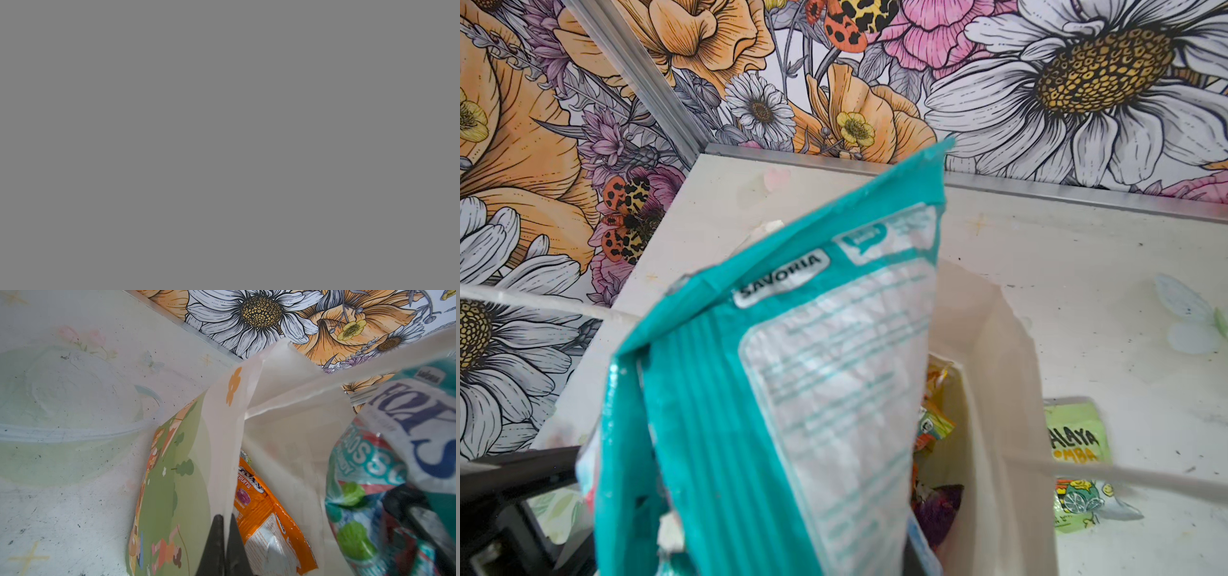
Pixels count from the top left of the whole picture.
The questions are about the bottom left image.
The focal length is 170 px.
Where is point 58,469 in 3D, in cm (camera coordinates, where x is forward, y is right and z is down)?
(23.0, -22.4, 4.4)

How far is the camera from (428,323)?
1.473 ft

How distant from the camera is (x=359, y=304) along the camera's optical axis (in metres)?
0.406

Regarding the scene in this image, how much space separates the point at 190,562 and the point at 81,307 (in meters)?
0.402

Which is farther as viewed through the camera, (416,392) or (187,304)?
(187,304)

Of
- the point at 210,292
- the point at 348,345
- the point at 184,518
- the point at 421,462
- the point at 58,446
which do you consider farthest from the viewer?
the point at 348,345

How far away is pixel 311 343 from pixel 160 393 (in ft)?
1.470

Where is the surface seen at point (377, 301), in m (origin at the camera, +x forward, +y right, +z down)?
(0.397, 0.344, -0.283)

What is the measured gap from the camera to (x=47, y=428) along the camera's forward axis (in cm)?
23.1

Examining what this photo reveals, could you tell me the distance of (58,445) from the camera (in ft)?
0.768

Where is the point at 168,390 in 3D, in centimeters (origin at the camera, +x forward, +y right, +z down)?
(35.8, -12.3, -8.3)

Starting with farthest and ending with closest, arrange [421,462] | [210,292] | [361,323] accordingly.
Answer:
[361,323] → [210,292] → [421,462]

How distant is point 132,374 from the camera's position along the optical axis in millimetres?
318

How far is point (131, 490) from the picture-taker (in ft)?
0.911

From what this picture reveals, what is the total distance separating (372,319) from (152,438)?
585 millimetres

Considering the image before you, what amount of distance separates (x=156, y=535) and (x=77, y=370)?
0.880 feet

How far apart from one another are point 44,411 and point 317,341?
615mm

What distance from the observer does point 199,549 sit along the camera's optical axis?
10.4 cm

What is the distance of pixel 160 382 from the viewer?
349mm

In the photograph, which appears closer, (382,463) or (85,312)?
(382,463)

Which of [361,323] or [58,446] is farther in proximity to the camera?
[361,323]

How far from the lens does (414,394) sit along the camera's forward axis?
0.260 ft

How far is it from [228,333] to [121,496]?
17.39 inches
